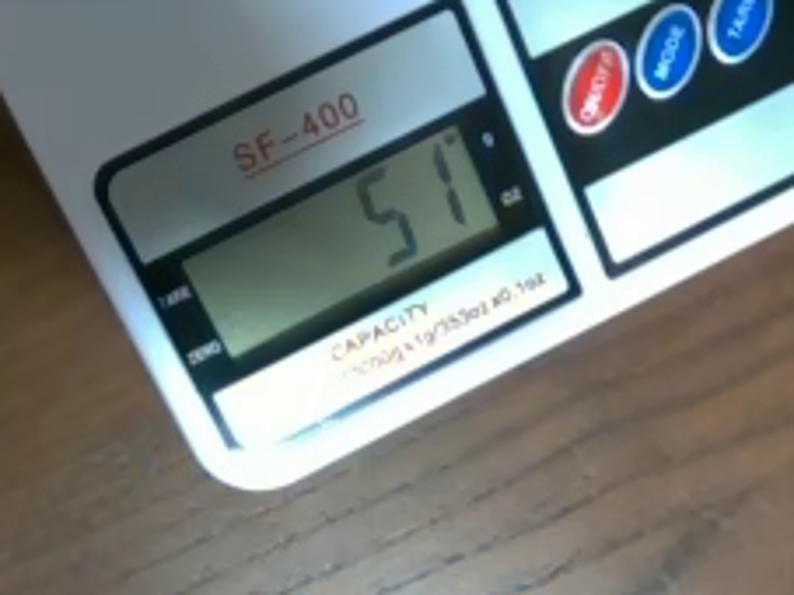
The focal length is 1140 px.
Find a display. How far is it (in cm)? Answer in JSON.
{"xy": [334, 246], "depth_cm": 19.0}
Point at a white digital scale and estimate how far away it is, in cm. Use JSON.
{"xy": [442, 64], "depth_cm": 18.7}
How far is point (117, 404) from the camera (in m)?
0.207
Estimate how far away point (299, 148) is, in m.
0.185
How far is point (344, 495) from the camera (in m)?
0.215
